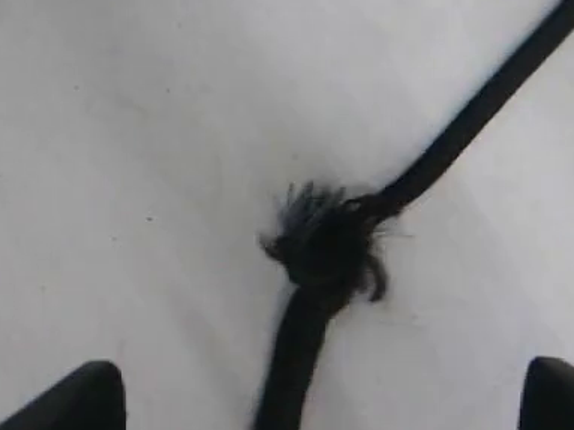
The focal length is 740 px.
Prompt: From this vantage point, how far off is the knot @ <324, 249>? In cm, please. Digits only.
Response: 19.7

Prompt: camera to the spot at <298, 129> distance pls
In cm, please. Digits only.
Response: 19.5

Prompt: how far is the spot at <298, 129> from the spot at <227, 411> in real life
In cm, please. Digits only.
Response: 8.0

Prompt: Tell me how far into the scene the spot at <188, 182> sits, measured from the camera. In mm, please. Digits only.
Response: 198

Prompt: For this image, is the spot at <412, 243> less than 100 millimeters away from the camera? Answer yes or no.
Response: No

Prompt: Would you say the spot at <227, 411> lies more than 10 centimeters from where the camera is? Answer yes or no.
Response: Yes

